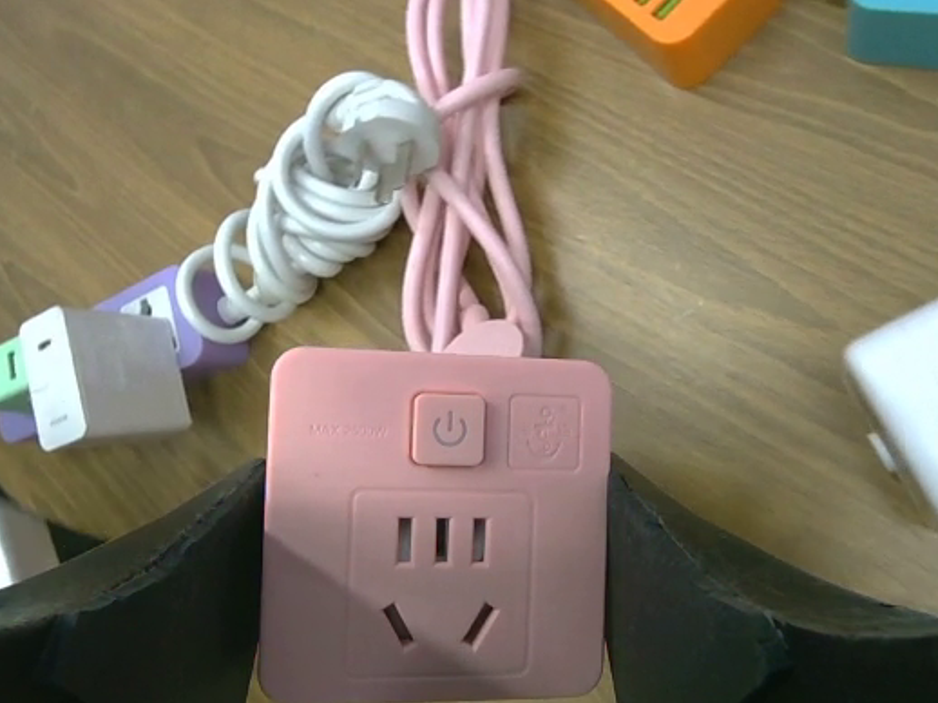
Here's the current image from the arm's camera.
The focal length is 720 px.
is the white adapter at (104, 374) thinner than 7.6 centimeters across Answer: yes
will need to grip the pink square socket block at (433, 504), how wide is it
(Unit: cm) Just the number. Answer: 5.8
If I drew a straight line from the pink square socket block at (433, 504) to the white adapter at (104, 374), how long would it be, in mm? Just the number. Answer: 232
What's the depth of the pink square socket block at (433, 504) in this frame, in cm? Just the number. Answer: 12.0
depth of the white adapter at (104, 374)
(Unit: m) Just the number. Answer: 0.300
